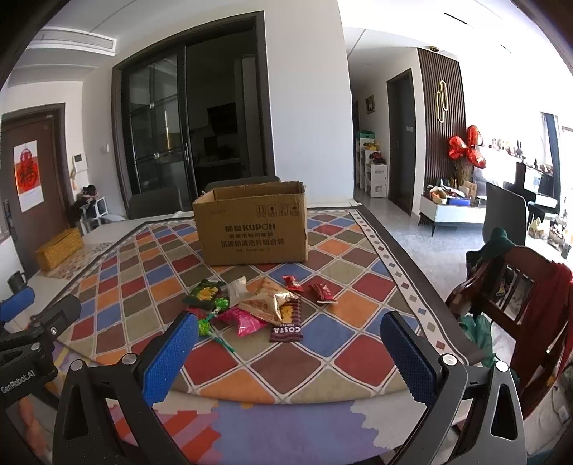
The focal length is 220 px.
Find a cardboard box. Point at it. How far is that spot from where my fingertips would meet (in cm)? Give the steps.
Where the fingertips would meet: at (291, 307), depth ≈ 12.9 cm
Cardboard box: at (255, 223), depth ≈ 42.6 cm
Ahead = object depth - fingertip depth = 42.6 - 12.9 = 29.7 cm
Right of the fingertips ≈ -6.7 cm
Down from the fingertips ≈ -8.1 cm
Distance = √(ahead² + right² + down²) = √(29.7² + (-6.7)² + (-8.1)²) = 31.5 cm
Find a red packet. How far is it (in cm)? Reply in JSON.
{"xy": [293, 284], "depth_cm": 38.2}
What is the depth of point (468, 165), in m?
1.871
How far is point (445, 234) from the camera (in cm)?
214.5
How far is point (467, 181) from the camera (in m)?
1.965
